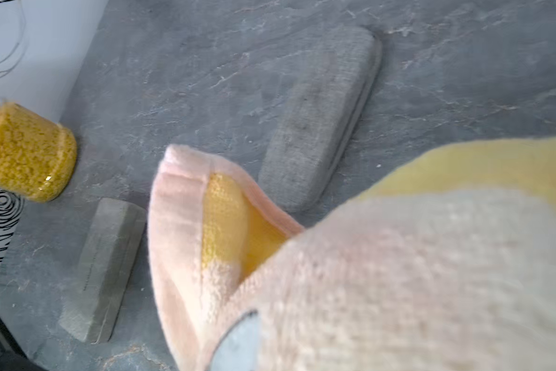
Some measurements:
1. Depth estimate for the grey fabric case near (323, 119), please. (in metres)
about 0.264 m
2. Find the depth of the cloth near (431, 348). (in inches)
about 1.9 in
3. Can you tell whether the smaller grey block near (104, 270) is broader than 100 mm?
no
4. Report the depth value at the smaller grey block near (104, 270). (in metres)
about 0.374 m
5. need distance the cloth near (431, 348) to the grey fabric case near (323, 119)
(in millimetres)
about 239 mm
